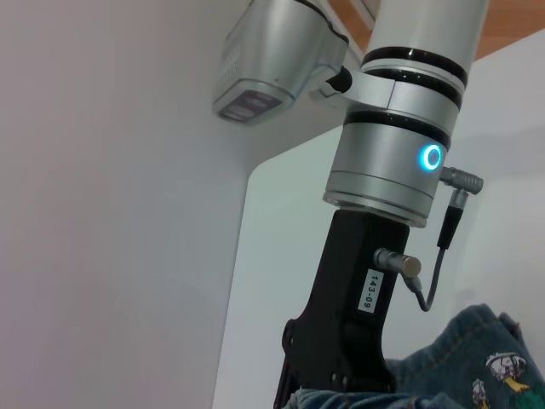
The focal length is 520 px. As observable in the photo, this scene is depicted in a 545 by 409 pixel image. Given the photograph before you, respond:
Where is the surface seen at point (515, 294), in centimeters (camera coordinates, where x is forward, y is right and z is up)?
(41.1, 19.5, -6.8)

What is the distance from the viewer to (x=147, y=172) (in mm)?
572

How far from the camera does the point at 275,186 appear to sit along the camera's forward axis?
0.697m

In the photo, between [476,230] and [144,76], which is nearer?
[476,230]

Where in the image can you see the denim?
[461, 367]

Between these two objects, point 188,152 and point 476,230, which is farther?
point 188,152

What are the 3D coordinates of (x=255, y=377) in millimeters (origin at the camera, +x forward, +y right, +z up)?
(533, -12, -174)

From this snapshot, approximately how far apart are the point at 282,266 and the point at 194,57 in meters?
0.296

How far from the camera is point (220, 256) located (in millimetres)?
639

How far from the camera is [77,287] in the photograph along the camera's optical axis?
18.75 inches

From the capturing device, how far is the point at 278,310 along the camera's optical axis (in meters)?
0.563

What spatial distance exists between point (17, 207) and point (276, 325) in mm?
277

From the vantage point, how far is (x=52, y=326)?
0.452m

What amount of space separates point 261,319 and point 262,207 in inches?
6.64

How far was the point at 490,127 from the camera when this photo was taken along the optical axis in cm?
52.1

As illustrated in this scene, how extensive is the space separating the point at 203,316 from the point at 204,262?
0.207ft

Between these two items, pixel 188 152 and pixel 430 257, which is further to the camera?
pixel 188 152

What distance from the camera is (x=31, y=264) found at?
44.6 centimetres
